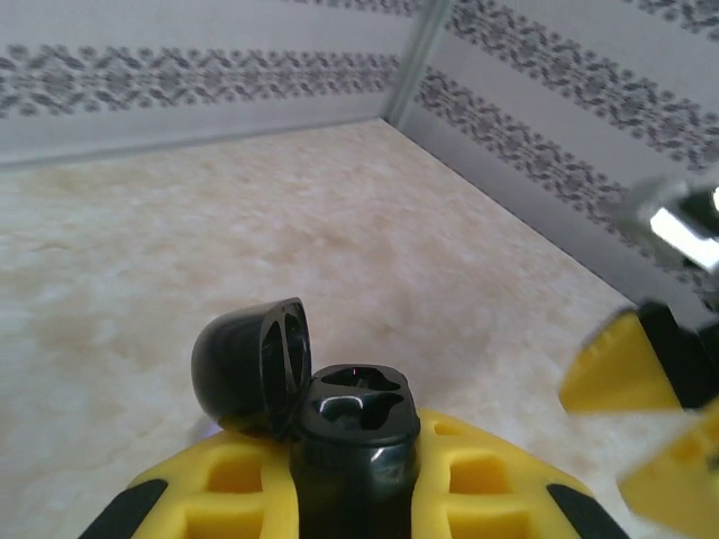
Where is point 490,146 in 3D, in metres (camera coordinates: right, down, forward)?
(0.243, -0.222, 0.773)

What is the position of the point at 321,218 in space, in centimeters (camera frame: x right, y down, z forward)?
(-3.6, -6.6, 53.8)

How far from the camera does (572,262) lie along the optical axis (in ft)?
2.166

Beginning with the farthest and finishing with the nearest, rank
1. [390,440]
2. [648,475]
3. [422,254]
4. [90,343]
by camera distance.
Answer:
[422,254]
[90,343]
[648,475]
[390,440]

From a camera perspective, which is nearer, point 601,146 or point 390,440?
point 390,440

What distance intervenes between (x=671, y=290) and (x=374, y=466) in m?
0.756

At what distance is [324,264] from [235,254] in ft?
0.308

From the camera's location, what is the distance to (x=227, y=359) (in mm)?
70

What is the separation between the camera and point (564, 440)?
40.7 centimetres

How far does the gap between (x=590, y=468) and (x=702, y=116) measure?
48.3 centimetres

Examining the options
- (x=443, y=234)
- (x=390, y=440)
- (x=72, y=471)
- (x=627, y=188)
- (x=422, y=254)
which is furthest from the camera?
(x=627, y=188)

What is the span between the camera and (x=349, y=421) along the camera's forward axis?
0.264 ft

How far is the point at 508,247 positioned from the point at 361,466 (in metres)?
0.612

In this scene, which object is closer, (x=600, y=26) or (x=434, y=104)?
(x=600, y=26)

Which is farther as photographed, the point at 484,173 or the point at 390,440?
the point at 484,173

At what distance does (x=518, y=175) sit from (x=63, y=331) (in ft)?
2.268

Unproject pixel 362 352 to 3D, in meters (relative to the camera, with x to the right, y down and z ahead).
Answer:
(0.010, 0.073, 0.407)

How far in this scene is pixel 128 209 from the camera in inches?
17.45

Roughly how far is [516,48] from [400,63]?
0.676 feet

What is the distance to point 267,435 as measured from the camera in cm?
7.1

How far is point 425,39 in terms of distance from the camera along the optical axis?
0.775 meters

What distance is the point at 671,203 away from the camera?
17.2 centimetres

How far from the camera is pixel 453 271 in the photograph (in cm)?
54.5
